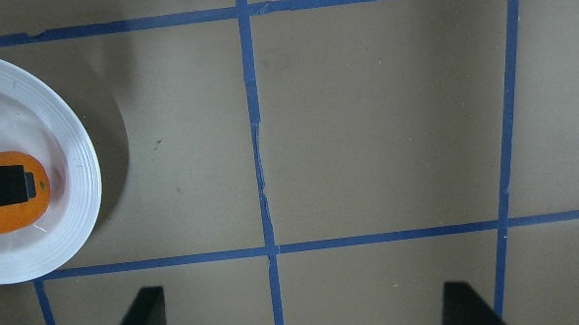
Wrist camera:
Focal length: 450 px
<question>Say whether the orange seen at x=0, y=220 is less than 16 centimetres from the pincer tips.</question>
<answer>Nope.</answer>
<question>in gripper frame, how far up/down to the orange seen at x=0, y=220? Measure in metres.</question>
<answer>Down: 0.036 metres.</answer>
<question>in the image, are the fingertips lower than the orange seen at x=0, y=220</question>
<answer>Yep.</answer>
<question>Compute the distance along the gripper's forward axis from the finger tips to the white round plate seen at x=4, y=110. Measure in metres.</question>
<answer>Approx. 0.247 metres.</answer>
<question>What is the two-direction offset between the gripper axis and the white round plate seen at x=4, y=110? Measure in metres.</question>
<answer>Left: 0.245 metres; up: 0.053 metres.</answer>
